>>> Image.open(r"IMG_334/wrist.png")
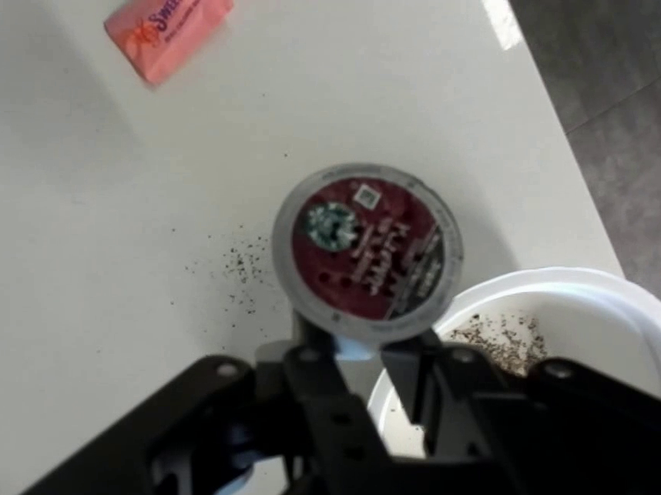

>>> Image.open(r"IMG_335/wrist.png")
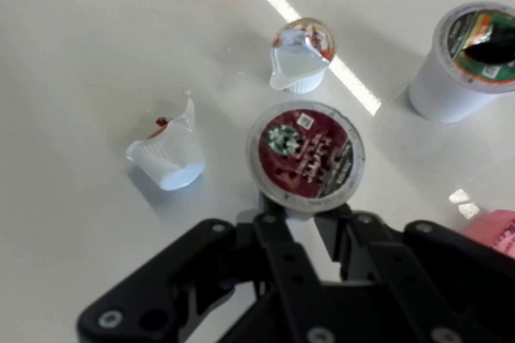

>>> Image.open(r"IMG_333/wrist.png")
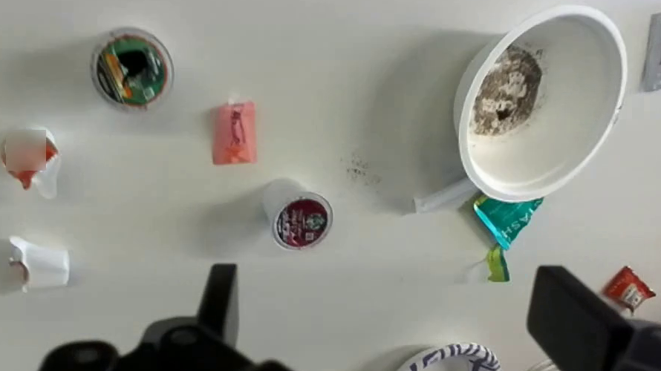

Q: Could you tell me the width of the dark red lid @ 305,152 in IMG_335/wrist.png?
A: I'd put it at 47 mm.
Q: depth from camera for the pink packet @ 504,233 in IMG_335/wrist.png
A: It's 168 mm away.
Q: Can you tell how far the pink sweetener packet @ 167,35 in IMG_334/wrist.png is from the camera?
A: Around 240 mm.
